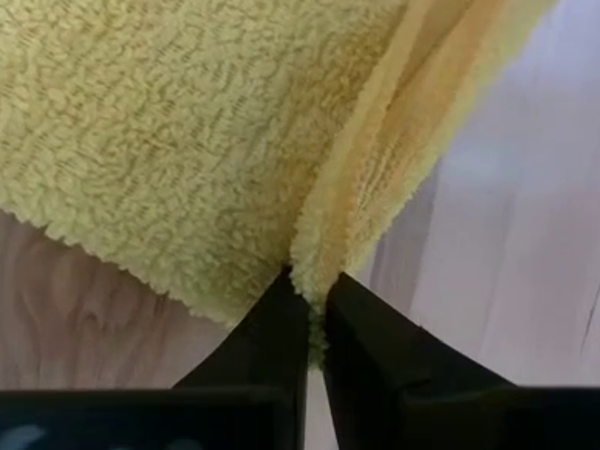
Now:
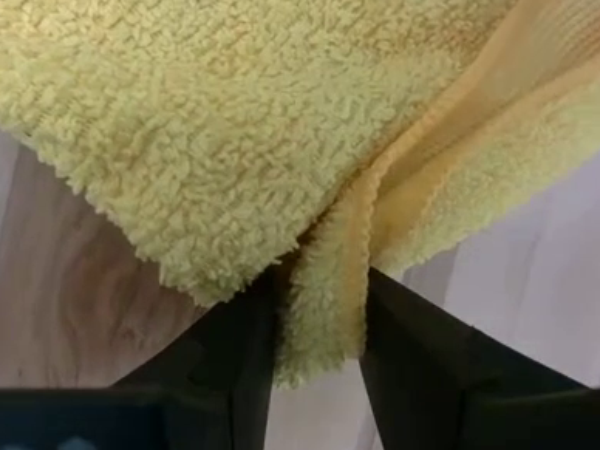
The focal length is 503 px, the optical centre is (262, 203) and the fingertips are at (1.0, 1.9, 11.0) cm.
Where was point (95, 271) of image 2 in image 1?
[48, 255]
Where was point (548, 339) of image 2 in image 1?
[524, 320]
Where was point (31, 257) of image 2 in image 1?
out of view
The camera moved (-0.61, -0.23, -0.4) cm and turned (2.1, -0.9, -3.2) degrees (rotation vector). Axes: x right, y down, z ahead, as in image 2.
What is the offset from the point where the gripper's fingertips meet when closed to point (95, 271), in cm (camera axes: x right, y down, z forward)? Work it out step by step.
Match in image 1: (48, 255)
Lens distortion: small
With the camera's turn undone = (48, 255) rotated by (-2.1, 0.9, 3.2) degrees = (53, 261)
Shift in x = 53 − 95 = -42 px
Pixels from centre = 53 − 262 = -209 px
Depth = (focal length × move right − pixels from centre × move ahead) ÷ shift = (503 × (-0.61) − (-209) × (-0.4)) ÷ (-42) = (-306.83 − 83.6) ÷ (-42) = -390.43 ÷ (-42) = 9.3 cm
Right of the camera = (x − centre x) × depth ÷ focal length = (95 − 262) × 9.3 ÷ 503 = -3.1 cm
Down from the camera = (y − centre y) × depth ÷ focal length = (271 − 203) × 9.3 ÷ 503 = 1.3 cm
From the fingertips = (right, down, depth) − fingertips = (-3.1, 1.3, 9.3) − (1.0, 1.9, 11.0) = (-4.1, -0.6, -1.7) cm
If I closed now, would that point be between the fingertips? maybe
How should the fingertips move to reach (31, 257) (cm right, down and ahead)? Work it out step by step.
Match in image 1: out of view, so can't triangulate
Depth by eye ≈ 9.1 cm
Right of the camera = (x − centre x) × depth ÷ focal length = (31 − 262) × 9.1 ÷ 503 = -4.2 cm
Down from the camera = (y − centre y) × depth ÷ focal length = (257 − 203) × 9.1 ÷ 503 = 1.0 cm
From the fingertips = (right, down, depth) − fingertips = (-4.2, 1.0, 9.1) − (1.0, 1.9, 11.0) = (-5.2, -0.9, -1.9) cm
If I closed now, would that point be between the fingertips? no
